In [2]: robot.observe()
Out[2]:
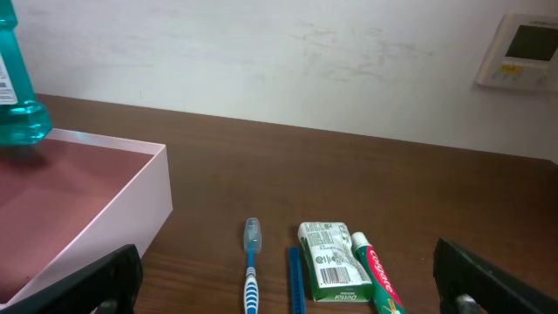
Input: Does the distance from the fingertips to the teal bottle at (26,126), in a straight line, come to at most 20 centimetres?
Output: No
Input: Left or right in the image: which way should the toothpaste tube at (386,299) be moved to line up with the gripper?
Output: Left
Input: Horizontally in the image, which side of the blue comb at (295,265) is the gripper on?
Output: Left
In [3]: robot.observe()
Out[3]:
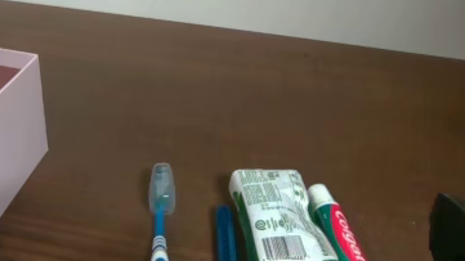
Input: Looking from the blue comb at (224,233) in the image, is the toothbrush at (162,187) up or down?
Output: Up
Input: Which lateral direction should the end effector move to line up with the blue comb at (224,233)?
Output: Right
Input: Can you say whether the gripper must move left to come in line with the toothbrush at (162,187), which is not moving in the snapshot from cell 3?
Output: Yes
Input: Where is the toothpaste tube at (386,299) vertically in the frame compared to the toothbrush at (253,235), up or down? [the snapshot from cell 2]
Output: Down
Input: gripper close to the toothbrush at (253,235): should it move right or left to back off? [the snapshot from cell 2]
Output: Right
